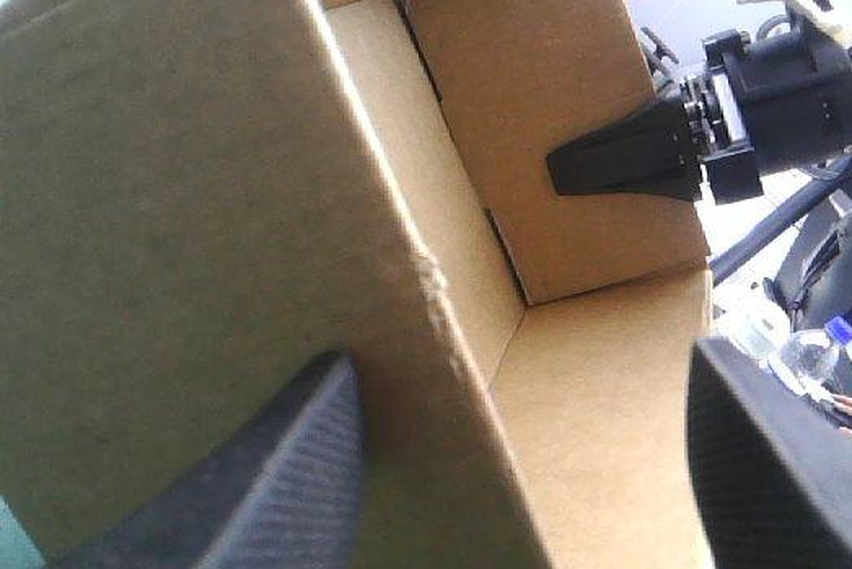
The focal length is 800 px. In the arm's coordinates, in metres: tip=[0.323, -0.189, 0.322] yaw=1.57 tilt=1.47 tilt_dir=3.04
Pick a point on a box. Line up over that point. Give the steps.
Box: pixel (523, 54)
Where the gripper would land: (500, 428)
Offset right in the image: about 0.023 m
Offset up in the image: about 0.239 m
Image right, in the arm's axes = (cos(yaw), sin(yaw)) = (cos(1.57), sin(1.57)) = (0.001, 1.000)
Image up, in the arm's axes = (-sin(yaw), cos(yaw)) = (-1.000, 0.001)
Move = offset right * image right + offset up * image up = 0.023 * (0.001, 1.000) + 0.239 * (-1.000, 0.001) = (-0.239, 0.023) m
Target = tip + move = (0.323, -0.189) + (-0.239, 0.023) = (0.084, -0.166) m
Distance to move = sqrt((-0.239)^2 + 0.023^2) = 0.240 m
Lined up already (within 0.02 m)? 0.240 >= 0.02, so no
